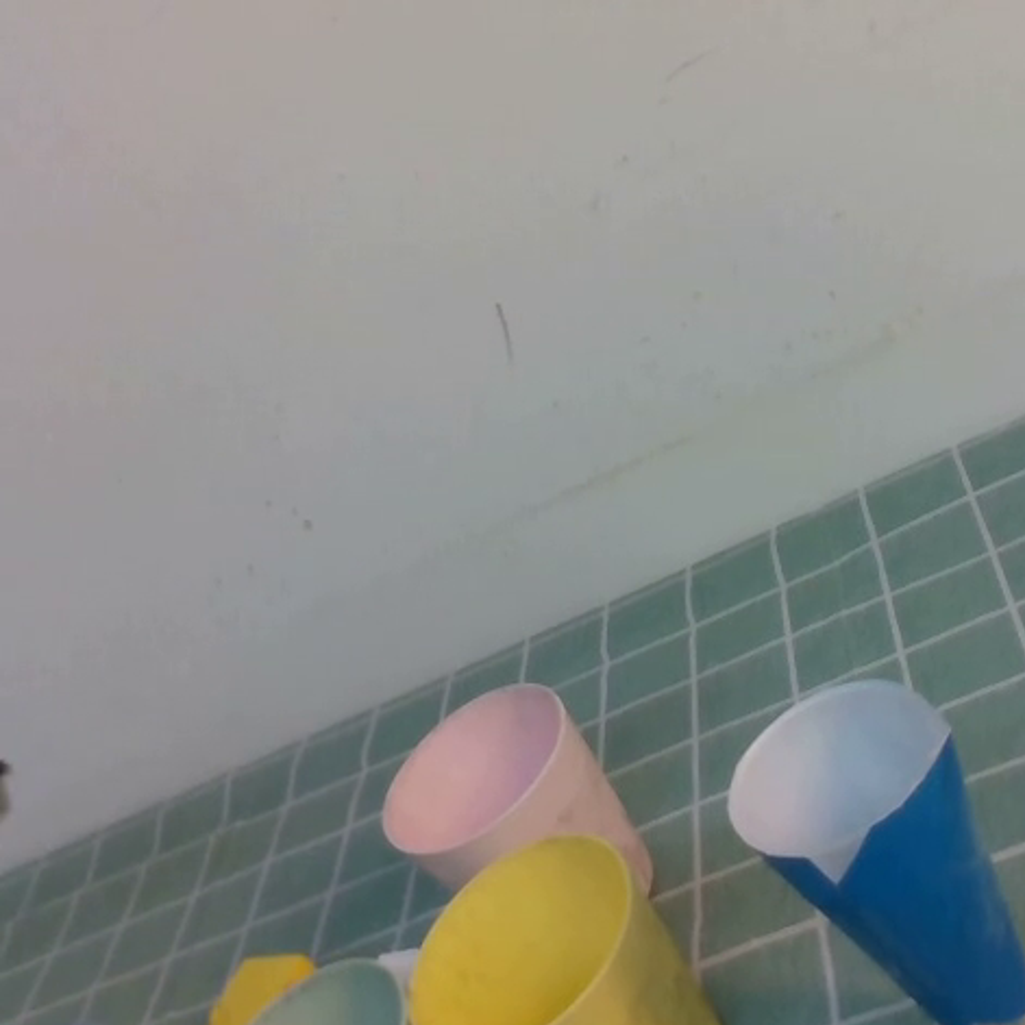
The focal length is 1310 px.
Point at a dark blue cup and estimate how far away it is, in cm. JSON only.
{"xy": [871, 851], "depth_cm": 29.0}
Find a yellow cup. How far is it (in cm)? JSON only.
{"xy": [556, 947], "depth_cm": 39.9}
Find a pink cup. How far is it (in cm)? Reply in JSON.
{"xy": [497, 786], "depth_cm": 48.0}
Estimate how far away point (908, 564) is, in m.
0.525
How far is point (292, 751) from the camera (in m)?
0.653
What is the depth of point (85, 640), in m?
0.636
